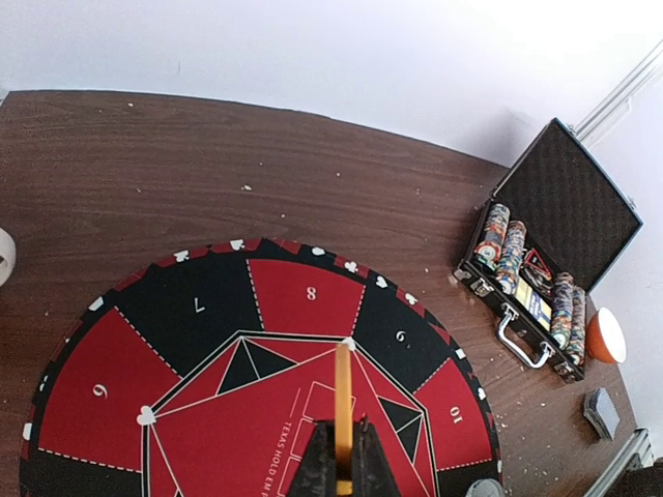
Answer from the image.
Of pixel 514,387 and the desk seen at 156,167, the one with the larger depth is pixel 514,387.
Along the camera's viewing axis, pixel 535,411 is 410 millimetres out.
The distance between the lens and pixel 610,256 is 555 millimetres.
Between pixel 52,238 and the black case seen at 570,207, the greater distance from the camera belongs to the black case seen at 570,207.
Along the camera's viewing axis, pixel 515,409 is 397 millimetres out.
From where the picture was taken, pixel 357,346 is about 347 millimetres away.
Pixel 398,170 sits 551 millimetres from the camera.
